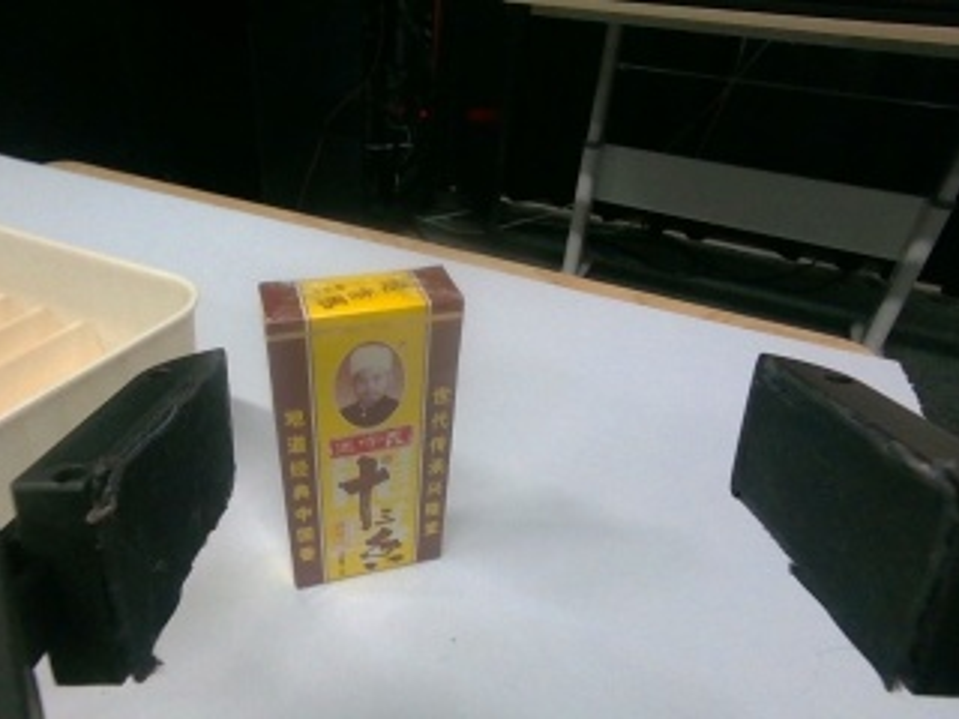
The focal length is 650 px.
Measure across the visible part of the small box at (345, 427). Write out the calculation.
Physical size ~ 5.7 cm
Edge pixels: (280, 435), (453, 415)
Size in pixels = sqrt((453 - 280)**2 + (435 - 415)**2) = 174 px
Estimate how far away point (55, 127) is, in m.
1.131
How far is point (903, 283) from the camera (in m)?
1.426
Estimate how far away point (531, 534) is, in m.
0.276
